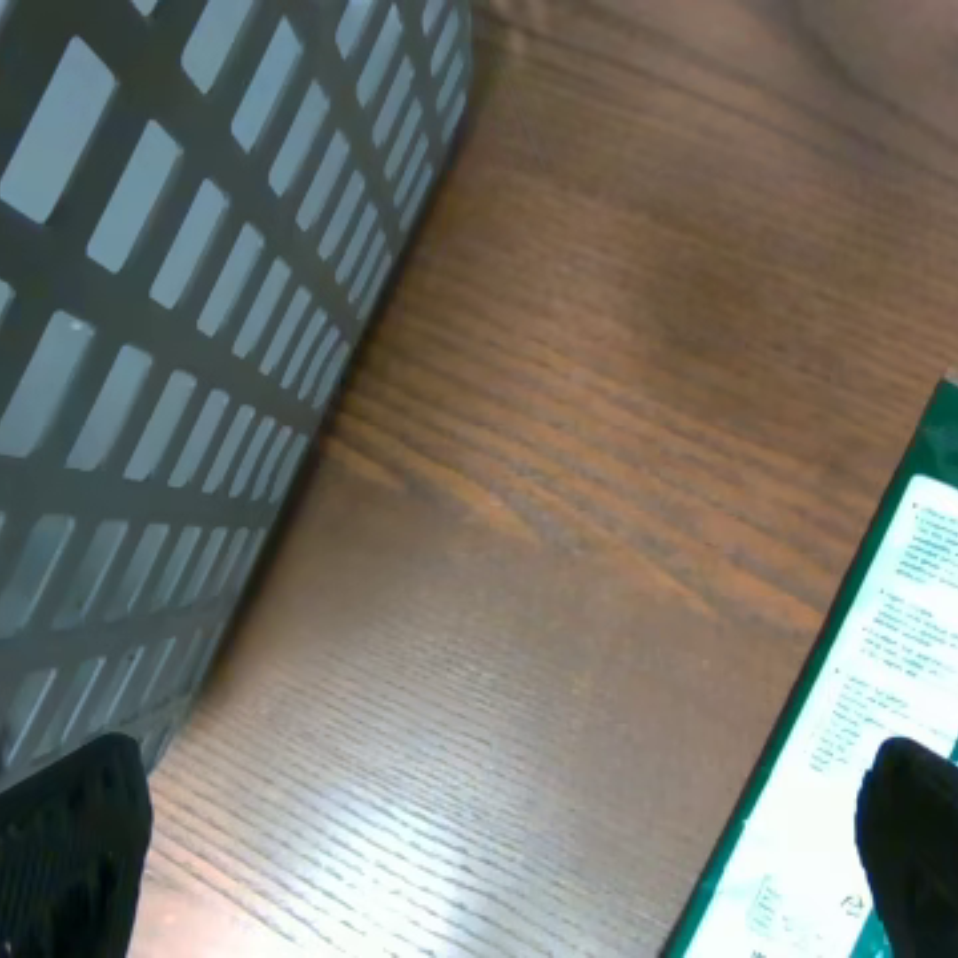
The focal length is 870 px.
alignment move for the grey basket at (14, 347)?
Answer: 7.4 cm left and 3.2 cm up.
Measured only along the gripper's pointing direction, how far away from the fingertips is the grey basket at (14, 347)?
Answer: Approximately 5.7 cm.
